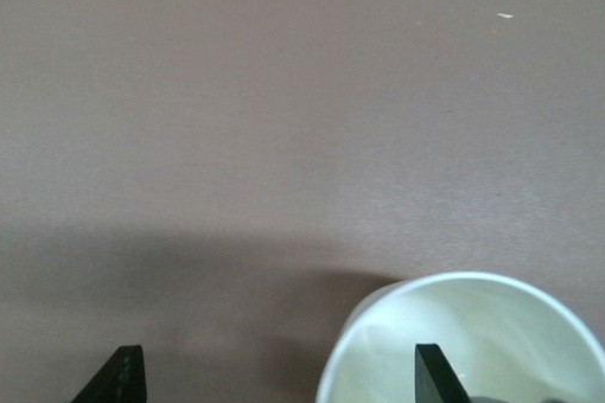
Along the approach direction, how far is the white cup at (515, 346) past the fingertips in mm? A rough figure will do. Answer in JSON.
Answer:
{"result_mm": 14}
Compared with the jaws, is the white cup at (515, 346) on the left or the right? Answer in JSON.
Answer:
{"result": "right"}
